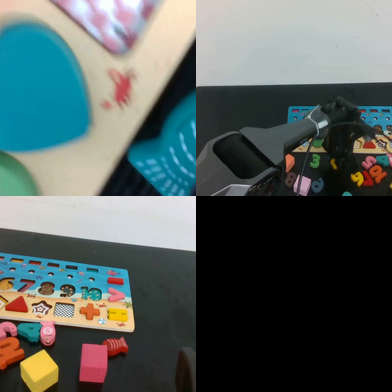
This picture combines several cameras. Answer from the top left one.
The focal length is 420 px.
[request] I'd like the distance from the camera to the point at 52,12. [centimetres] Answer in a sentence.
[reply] The estimated depth of the point at 52,12 from the camera is 11.7 centimetres.
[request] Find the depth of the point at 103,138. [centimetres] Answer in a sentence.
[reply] In this image, the depth of the point at 103,138 is roughly 13.0 centimetres.
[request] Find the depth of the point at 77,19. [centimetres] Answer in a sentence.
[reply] In camera coordinates, the point at 77,19 has a depth of 11.7 centimetres.
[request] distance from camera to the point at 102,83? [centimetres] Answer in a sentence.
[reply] From the look of it, the point at 102,83 is 12.4 centimetres from the camera.
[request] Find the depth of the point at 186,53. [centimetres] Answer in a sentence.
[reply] The depth at the point at 186,53 is 12.1 centimetres.
